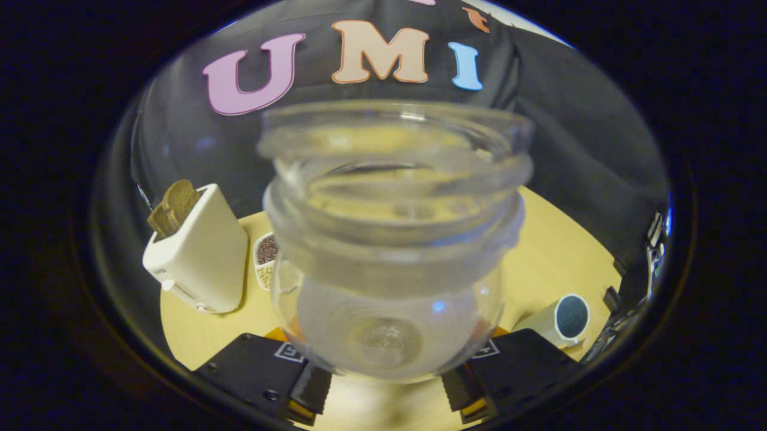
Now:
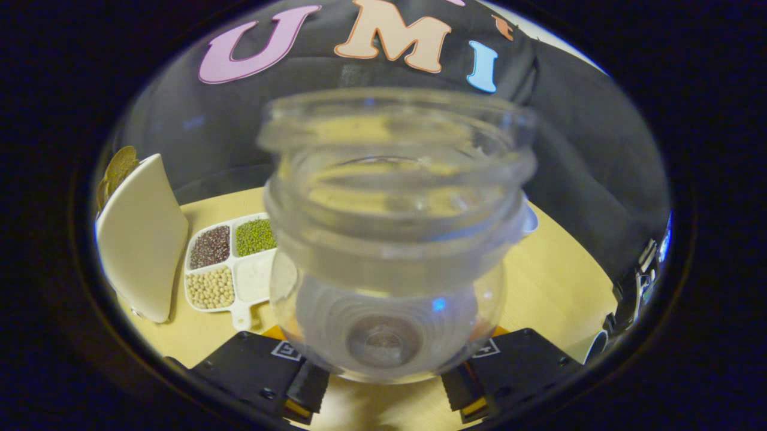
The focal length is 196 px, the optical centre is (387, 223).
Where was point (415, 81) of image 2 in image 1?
[405, 92]
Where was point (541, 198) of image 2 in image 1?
[543, 181]
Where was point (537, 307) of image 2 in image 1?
[516, 272]
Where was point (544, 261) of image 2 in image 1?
[528, 237]
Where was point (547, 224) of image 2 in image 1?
[538, 205]
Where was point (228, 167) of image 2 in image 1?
[264, 186]
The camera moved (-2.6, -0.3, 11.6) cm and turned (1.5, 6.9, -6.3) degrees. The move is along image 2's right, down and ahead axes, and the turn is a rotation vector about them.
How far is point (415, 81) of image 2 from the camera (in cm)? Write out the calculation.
In image 1: (405, 92)
Lens distortion: too large to triangulate
Depth by eye ≈ 41.3 cm
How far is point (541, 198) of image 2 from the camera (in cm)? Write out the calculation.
In image 1: (543, 181)
Lens distortion: too large to triangulate
Depth by eye ≈ 75.2 cm
